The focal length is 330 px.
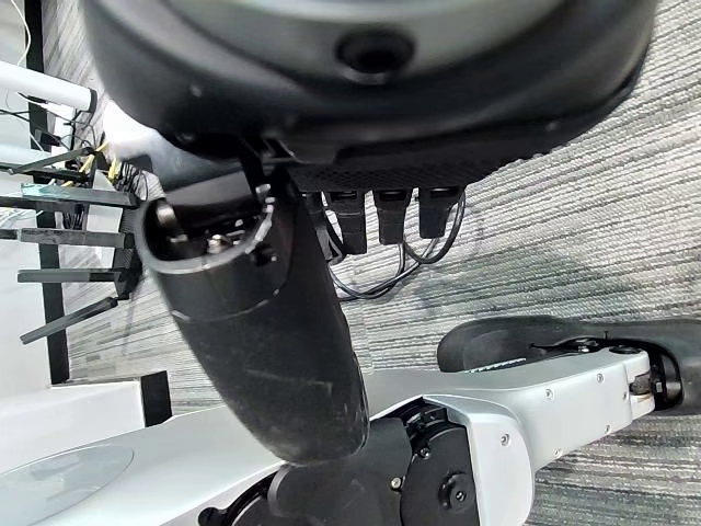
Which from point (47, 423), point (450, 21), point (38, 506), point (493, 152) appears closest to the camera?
point (450, 21)

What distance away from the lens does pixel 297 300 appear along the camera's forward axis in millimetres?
66

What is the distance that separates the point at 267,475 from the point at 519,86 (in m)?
0.108

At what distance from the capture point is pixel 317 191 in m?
0.076

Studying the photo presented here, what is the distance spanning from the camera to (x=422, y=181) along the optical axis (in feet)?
0.243

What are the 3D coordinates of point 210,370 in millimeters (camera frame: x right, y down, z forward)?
(-29, 20, 70)

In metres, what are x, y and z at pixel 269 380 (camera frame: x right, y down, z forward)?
(-0.016, 0.022, 0.068)

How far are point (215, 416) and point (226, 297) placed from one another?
0.103 m

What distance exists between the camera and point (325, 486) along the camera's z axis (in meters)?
0.100

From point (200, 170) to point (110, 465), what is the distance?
0.118 metres

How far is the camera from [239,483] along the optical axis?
9.6 centimetres

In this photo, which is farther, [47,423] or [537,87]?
[47,423]

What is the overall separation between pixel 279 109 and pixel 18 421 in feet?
2.244

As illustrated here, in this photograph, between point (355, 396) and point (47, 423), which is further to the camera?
point (47, 423)

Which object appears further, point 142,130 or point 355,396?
point 355,396

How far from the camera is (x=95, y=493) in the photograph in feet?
0.322

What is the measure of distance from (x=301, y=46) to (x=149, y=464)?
13.0 cm

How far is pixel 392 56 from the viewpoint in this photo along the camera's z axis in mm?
46

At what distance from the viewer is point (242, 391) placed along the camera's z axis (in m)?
0.069

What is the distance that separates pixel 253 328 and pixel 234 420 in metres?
0.082

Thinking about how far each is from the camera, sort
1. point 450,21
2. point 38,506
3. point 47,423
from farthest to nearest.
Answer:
1. point 47,423
2. point 38,506
3. point 450,21

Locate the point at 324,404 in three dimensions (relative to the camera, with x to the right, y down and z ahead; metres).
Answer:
(-0.006, 0.030, 0.077)

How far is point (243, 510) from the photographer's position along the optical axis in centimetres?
9.2
